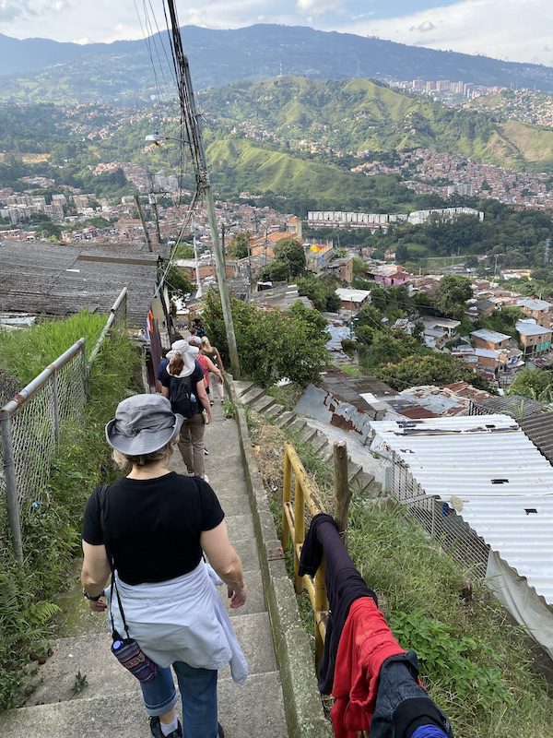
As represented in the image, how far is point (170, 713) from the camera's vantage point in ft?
7.26

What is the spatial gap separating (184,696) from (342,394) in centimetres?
1450

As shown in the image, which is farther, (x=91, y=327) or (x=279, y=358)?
(x=279, y=358)

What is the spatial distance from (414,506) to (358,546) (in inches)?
142

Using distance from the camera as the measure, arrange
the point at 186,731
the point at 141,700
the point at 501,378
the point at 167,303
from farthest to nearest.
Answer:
the point at 501,378 > the point at 167,303 > the point at 141,700 > the point at 186,731

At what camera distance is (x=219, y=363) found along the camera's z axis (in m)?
8.64

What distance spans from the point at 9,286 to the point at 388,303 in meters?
40.8

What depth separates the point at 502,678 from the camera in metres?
3.32

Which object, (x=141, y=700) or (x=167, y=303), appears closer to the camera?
(x=141, y=700)

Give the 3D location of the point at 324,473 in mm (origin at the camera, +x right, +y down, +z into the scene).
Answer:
(543, 1173, 5855)

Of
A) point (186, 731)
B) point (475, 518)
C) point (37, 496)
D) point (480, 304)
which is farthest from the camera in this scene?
point (480, 304)

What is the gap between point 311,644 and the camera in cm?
262

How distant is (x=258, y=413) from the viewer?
876cm

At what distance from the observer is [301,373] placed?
13.3 metres

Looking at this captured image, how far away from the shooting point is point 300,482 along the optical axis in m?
2.91

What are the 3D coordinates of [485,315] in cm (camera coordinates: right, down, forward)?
(1959, -506, 4900)

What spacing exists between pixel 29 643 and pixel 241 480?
3.03 metres

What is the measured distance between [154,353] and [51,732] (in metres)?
8.20

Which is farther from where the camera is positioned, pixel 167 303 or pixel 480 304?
pixel 480 304

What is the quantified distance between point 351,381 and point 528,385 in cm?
1062

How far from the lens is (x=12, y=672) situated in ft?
8.41

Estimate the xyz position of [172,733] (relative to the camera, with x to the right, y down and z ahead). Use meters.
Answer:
(-0.44, 1.56, 2.24)

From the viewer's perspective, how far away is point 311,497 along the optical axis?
8.84 ft
